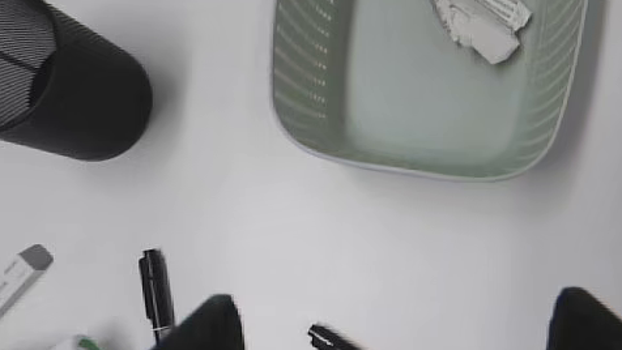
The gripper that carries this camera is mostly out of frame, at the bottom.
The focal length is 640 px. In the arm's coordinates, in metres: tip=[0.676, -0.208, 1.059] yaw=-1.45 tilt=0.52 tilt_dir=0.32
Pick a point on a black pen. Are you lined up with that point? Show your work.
Black pen: at (327, 340)
Spot straight below the gripper: (439, 285)
Error right in the picture ~ -0.068 m
Error up in the picture ~ -0.033 m
Picture right, in the arm's axes = (cos(yaw), sin(yaw)) = (cos(-1.45), sin(-1.45)) = (0.121, -0.993)
Picture up, in the arm's axes = (-sin(yaw), cos(yaw)) = (0.993, 0.121)
Move = error right * picture right + error up * picture up = -0.068 * (0.121, -0.993) + (-0.033) * (0.993, 0.121) = (-0.041, 0.064) m
Target = tip + move = (0.676, -0.208) + (-0.041, 0.064) = (0.635, -0.144) m
Length of the move = sqrt((-0.041)**2 + 0.064**2) = 0.076 m
Lined up (within 0.02 m)? 0.076 >= 0.02, so no
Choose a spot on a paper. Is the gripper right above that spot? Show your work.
Paper: at (484, 16)
Spot straight below the gripper: (439, 285)
Error right in the picture ~ 0.029 m
Error up in the picture ~ 0.164 m
Picture right, in the arm's axes = (cos(yaw), sin(yaw)) = (cos(-1.45), sin(-1.45)) = (0.121, -0.993)
Picture up, in the arm's axes = (-sin(yaw), cos(yaw)) = (0.993, 0.121)
Move = error right * picture right + error up * picture up = 0.029 * (0.121, -0.993) + 0.164 * (0.993, 0.121) = (0.166, -0.009) m
Target = tip + move = (0.676, -0.208) + (0.166, -0.009) = (0.842, -0.217) m
Length of the move = sqrt(0.166**2 + (-0.009)**2) = 0.166 m
Lined up (within 0.02 m)? 0.166 >= 0.02, so no
